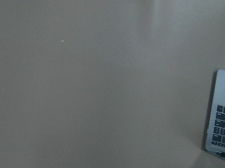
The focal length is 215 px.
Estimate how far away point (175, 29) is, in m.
0.540
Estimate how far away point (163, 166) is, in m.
0.509
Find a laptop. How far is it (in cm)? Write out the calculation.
Pixel: (222, 116)
Endpoints: (218, 70), (218, 157)
Size in the image = 157 − 70 = 87 px
Physical size ≈ 22.1 cm
Distance from the camera = focal length × physical size / size in the image = 215 × 22.1 / 87 = 54.6 cm
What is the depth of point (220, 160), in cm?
54.3
